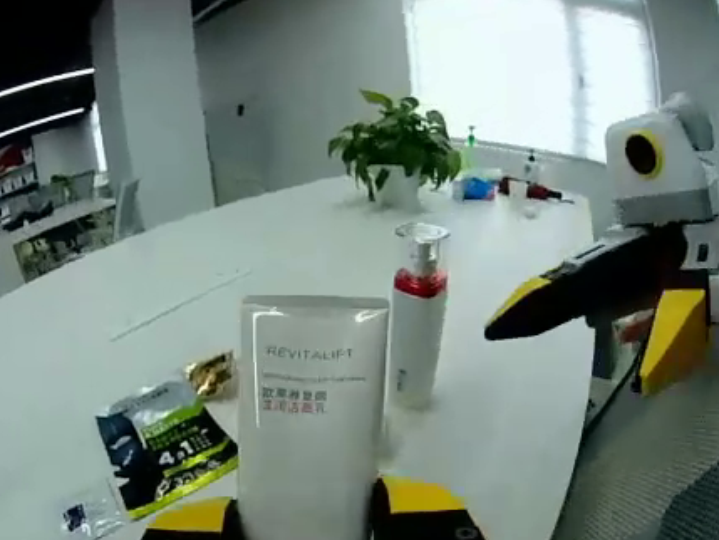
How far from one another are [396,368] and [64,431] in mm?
367

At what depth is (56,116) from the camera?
3.835 meters

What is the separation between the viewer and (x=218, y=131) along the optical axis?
3.658m

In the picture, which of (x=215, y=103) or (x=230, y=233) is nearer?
(x=230, y=233)

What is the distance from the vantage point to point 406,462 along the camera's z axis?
266 mm

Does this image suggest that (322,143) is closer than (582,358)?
No

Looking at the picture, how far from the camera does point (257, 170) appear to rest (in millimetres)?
3517

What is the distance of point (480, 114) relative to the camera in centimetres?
223.3

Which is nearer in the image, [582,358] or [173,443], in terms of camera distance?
[173,443]

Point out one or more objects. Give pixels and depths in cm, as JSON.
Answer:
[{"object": "upright cream tube", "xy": [312, 490], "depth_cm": 8.4}]

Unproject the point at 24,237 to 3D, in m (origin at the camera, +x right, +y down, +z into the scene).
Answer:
(-2.050, -0.309, 1.471)

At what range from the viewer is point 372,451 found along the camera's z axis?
0.098m

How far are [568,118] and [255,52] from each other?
113.12 inches

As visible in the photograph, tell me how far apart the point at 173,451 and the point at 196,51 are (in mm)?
4656

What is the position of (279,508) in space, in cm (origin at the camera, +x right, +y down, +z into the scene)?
(-2.1, 6.7, 8.2)

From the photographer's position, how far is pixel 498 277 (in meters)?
0.606

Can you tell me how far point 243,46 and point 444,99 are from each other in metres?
2.216

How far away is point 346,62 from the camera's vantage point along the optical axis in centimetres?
259.4
